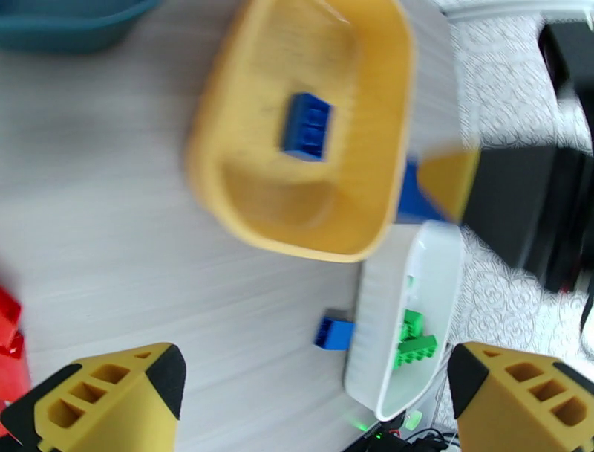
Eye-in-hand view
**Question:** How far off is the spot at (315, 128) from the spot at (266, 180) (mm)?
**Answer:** about 55 mm

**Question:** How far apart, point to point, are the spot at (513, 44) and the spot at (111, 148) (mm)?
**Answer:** about 665 mm

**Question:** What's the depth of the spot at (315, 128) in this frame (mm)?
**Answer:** about 235 mm

